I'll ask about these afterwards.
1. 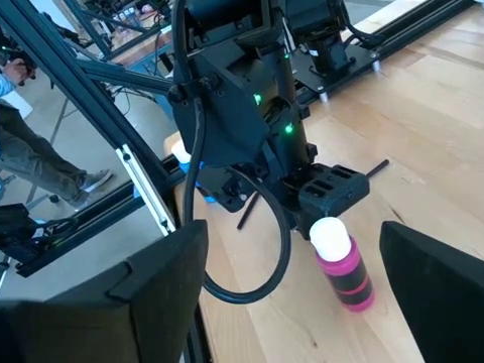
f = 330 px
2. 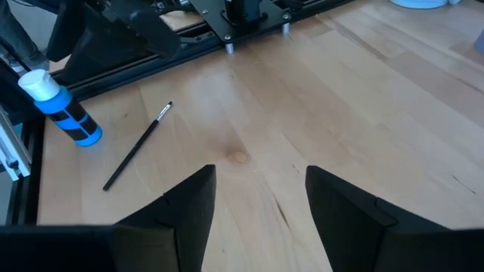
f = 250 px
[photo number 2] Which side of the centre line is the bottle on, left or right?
Left
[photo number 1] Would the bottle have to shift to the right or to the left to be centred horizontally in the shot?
Left
